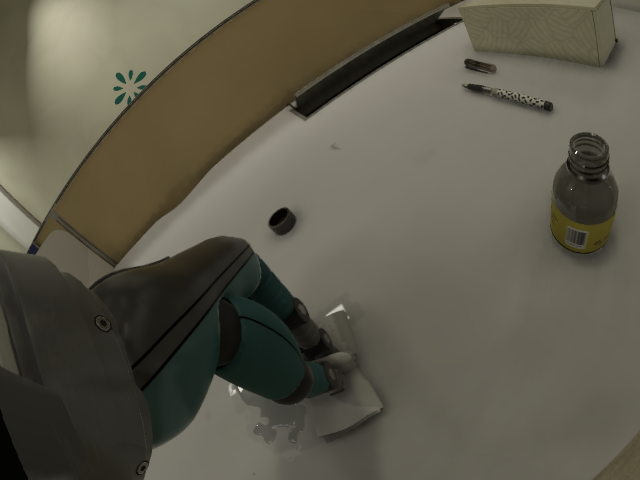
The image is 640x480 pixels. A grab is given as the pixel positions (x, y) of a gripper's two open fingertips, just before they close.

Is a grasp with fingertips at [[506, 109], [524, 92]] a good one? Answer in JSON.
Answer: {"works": true}

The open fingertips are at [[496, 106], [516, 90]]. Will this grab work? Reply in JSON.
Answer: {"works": true}

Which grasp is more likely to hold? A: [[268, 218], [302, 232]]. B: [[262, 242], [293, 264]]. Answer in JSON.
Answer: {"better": "A", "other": "misses"}

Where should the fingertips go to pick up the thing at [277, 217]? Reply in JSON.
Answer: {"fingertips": [[267, 240], [301, 207]]}

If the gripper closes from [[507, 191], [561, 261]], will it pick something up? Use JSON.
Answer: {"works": false, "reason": "misses"}

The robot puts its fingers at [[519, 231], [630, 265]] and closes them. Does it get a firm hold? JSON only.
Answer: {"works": false, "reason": "misses"}

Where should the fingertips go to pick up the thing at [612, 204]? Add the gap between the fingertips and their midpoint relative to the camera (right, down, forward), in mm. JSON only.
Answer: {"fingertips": [[534, 185], [634, 207]], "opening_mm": 62, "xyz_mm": [139, -23, 110]}

